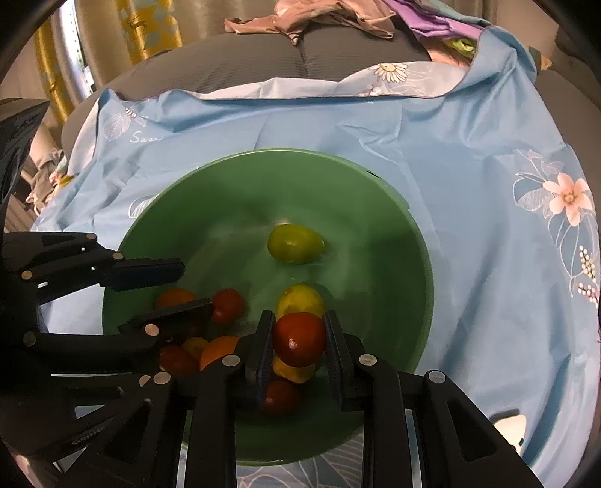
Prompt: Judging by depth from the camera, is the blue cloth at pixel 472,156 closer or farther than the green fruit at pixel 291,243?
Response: farther

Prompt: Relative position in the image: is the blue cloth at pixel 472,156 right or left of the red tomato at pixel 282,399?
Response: right

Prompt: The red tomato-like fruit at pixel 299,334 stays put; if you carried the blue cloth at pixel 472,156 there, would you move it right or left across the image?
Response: left

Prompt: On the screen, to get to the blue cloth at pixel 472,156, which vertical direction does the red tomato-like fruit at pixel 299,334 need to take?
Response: up

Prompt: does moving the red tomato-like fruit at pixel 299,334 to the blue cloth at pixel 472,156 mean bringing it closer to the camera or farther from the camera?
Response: farther

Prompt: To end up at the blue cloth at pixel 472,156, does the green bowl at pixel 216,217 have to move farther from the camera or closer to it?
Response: farther

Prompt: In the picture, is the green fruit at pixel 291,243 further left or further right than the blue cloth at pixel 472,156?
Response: left

